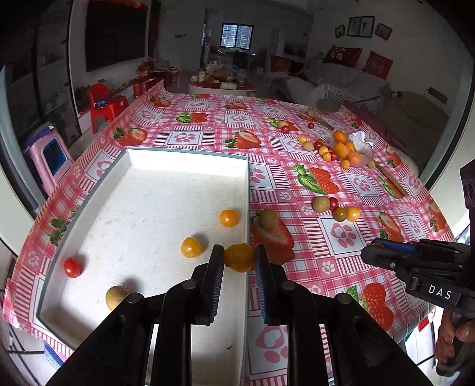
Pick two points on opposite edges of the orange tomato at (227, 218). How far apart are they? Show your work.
Physical size ≈ 2.3 cm
Opposite edges: (219, 218), (239, 218)
Apparent size = 239 - 219 = 20 px
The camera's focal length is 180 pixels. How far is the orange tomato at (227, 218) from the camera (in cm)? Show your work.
Depth = focal length · physical size / apparent size = 180 · 2.3 / 20 = 20.7 cm
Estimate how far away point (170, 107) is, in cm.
49.8
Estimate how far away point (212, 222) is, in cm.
22.1
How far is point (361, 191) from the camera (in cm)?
32.1
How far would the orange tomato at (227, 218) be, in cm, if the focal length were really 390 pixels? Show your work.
Depth = focal length · physical size / apparent size = 390 · 2.3 / 20 = 44.8 cm
